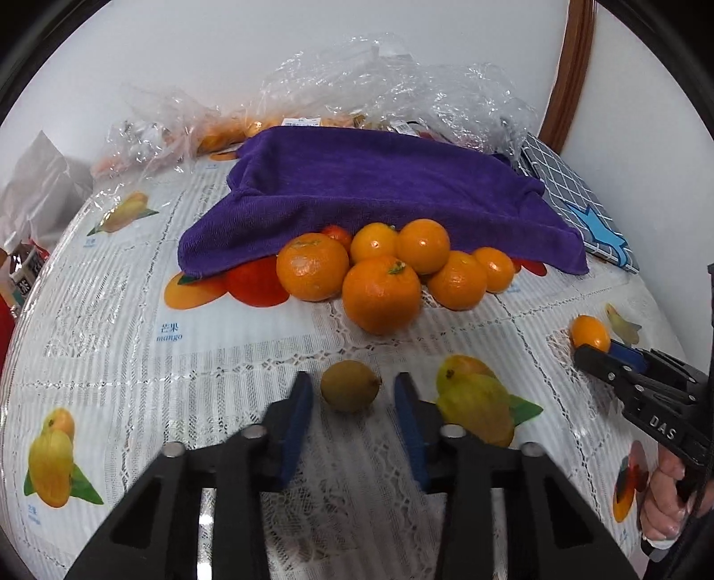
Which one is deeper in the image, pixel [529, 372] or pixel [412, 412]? Pixel [529, 372] is the more distant one.
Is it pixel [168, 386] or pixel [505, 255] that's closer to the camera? Pixel [168, 386] is the nearer one.
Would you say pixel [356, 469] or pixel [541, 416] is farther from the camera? Probably pixel [541, 416].
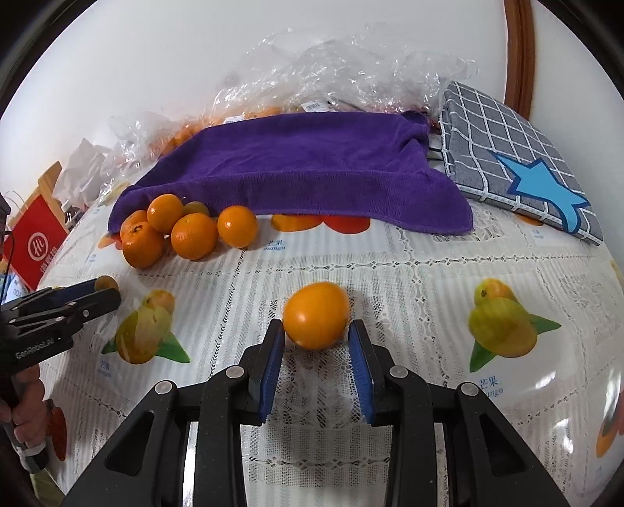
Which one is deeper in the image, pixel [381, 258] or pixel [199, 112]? Pixel [199, 112] is the more distant one.
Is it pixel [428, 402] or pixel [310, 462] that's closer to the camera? Pixel [428, 402] is the nearer one.
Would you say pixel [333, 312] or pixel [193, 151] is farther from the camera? Probably pixel [193, 151].
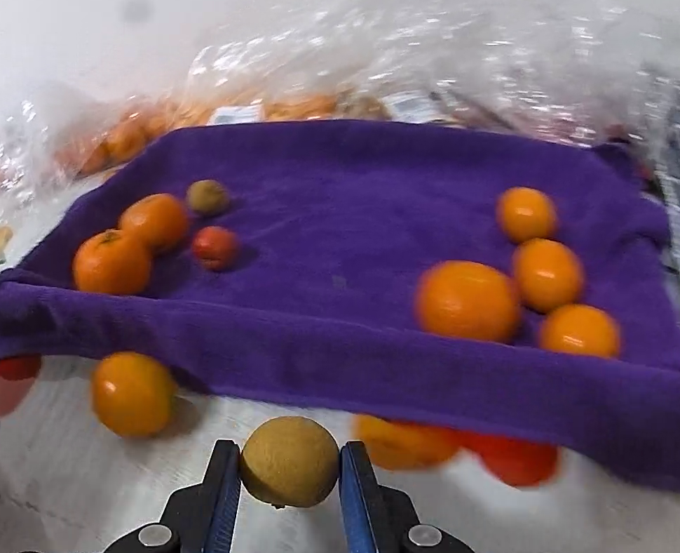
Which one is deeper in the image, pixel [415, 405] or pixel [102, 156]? Pixel [102, 156] is the more distant one.
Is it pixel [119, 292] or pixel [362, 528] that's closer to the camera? Pixel [362, 528] is the nearer one.
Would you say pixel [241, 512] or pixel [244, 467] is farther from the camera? Probably pixel [241, 512].
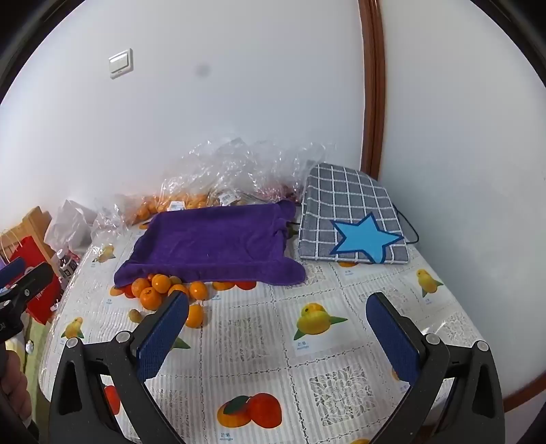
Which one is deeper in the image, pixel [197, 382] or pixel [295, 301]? Pixel [295, 301] is the more distant one.
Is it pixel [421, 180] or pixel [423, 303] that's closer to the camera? Pixel [423, 303] is the nearer one.
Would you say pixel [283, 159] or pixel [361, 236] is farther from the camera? Probably pixel [283, 159].
